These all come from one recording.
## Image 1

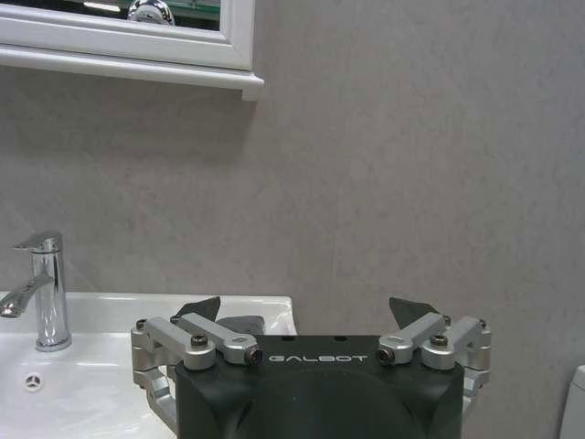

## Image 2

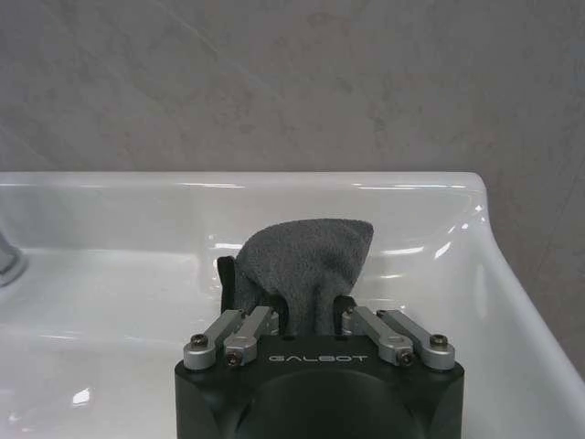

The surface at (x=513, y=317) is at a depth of 8 in.
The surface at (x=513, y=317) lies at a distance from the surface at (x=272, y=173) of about 8 in.
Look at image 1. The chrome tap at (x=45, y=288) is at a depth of 22 in.
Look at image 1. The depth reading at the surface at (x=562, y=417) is 34 in.
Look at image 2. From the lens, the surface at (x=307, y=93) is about 10 in away.
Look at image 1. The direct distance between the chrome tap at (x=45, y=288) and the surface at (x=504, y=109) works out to 35 in.
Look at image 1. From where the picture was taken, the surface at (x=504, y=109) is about 28 in away.
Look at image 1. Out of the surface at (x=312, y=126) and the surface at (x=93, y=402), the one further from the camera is the surface at (x=312, y=126).
